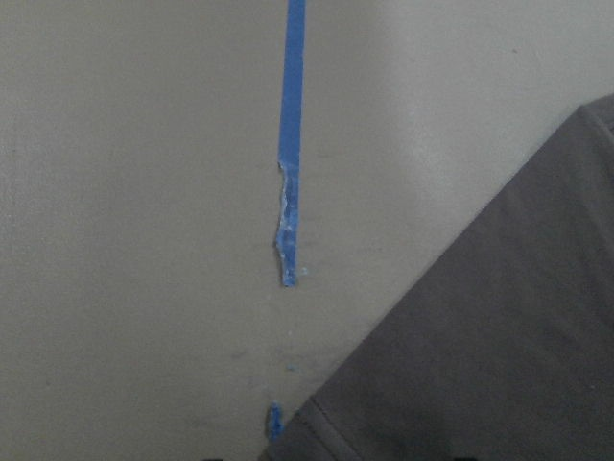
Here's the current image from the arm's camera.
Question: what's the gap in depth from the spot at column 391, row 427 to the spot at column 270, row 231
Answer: 1.3 inches

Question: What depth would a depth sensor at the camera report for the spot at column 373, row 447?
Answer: 6.0 inches

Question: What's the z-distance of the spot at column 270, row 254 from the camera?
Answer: 7.3 inches

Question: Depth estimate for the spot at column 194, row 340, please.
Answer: 6.6 inches

